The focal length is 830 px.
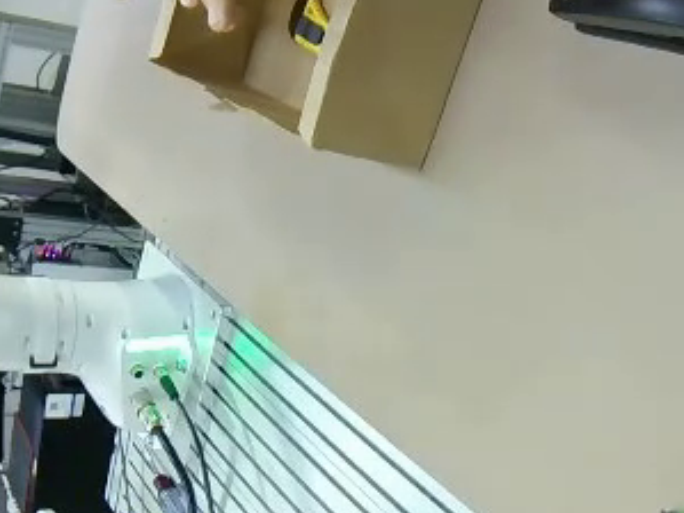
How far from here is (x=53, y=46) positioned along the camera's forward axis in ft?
8.331

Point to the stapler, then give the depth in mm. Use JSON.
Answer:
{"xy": [675, 12], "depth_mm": 304}

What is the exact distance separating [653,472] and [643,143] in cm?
15.4

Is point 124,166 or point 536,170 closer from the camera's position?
point 536,170

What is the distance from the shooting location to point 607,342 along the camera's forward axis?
14.78 inches

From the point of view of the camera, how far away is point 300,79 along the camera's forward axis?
598 millimetres

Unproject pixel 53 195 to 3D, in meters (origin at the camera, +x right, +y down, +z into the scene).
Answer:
(-0.896, -0.194, 2.461)

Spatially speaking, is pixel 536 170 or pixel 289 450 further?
pixel 289 450

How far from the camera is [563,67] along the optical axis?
16.07 inches

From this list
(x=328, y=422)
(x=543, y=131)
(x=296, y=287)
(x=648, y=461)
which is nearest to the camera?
(x=648, y=461)

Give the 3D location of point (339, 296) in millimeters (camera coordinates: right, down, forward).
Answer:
(-2, 26, 540)

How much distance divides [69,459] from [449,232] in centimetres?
215.9

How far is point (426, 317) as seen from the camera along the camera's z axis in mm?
474

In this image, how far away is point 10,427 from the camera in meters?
2.562

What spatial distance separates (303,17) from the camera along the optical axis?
0.587m

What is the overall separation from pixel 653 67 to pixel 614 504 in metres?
0.208

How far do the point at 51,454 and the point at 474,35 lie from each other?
2.189 meters

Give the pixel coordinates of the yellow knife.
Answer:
(312, 17)

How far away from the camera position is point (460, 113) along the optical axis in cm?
46.5
